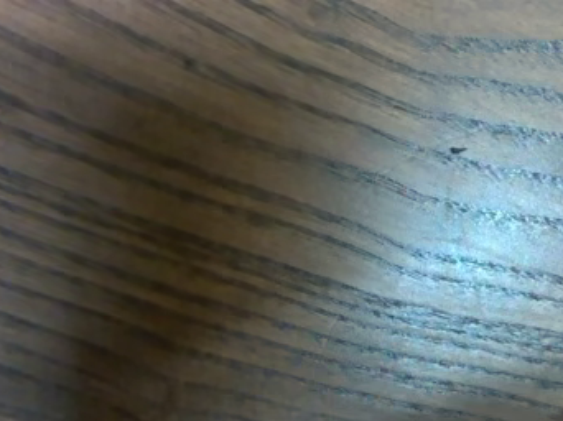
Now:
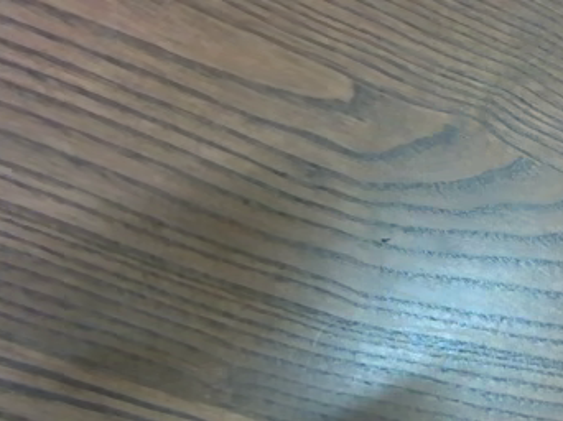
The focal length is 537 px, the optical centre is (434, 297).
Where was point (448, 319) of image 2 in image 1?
[561, 299]
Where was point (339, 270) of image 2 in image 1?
[371, 205]
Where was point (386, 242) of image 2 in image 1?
[458, 154]
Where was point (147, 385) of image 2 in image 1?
[15, 416]
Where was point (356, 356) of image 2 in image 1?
[398, 361]
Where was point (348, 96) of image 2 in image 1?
out of view
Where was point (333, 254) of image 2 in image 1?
[359, 174]
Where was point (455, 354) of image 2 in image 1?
out of view
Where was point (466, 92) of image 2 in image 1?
out of view
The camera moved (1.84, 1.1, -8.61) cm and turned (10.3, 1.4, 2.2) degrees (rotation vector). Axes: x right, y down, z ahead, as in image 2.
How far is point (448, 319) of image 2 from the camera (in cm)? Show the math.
Match in image 1: (561, 299)
Lens distortion: small
Corrected for the turn = (561, 299) rotated by (-10.3, -1.4, -2.2) degrees = (551, 392)
Parallax in x = 551 - 448 = 103 px
Pixels from centre = 551 - 434 = 117 px
Depth = (focal length * move right - pixels from centre * move ahead) / parallax = (537 * 1.84 - 117 * (-8.61)) / 103 = (988.08 - (-1007.37)) / 103 = 1995.45 / 103 = 19.4 cm
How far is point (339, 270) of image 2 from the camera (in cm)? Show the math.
Match in image 1: (371, 205)
Lens distortion: small
Corrected for the turn = (371, 205) rotated by (-10.3, -1.4, -2.2) degrees = (357, 305)
Parallax in y = 305 - 270 = 35 px
Pixels from centre = 305 - 297 = 8 px
Depth = (focal length * move down - pixels from centre * move ahead) / parallax = (537 * 1.1 - 8 * (-8.61)) / 35 = (590.7 - (-68.88)) / 35 = 659.58 / 35 = 18.8 cm
